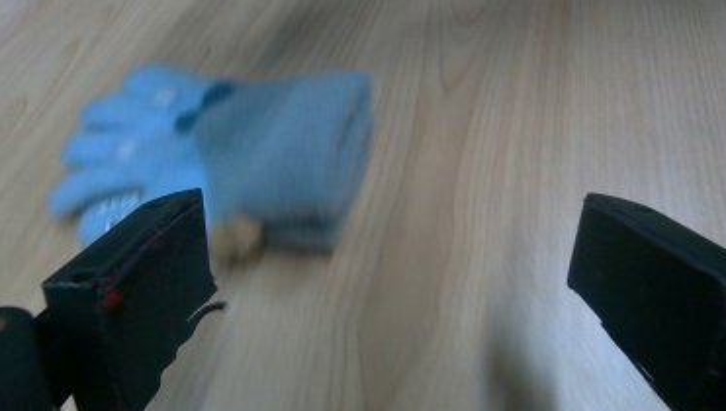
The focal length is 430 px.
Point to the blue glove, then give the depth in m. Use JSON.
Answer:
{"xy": [229, 155], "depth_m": 0.155}

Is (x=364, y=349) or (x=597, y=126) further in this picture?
(x=597, y=126)

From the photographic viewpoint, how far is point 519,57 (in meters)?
0.186

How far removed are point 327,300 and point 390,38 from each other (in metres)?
0.134

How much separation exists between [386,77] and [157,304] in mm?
145

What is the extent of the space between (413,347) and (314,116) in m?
0.087

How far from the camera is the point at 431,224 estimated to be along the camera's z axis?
0.147 meters

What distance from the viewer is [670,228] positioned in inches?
3.04

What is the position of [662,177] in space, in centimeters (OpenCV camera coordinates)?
(10.1, -1.0, 14.5)

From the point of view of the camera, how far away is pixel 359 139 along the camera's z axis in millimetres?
163

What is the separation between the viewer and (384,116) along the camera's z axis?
0.178 m

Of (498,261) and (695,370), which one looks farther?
(498,261)

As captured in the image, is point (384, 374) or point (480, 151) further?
point (480, 151)

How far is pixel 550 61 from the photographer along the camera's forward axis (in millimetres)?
182

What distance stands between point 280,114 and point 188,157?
4.0cm

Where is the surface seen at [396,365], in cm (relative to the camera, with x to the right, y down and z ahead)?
(0.9, 4.6, 12.3)

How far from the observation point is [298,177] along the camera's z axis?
14.3cm

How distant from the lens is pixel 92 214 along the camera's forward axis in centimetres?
16.3
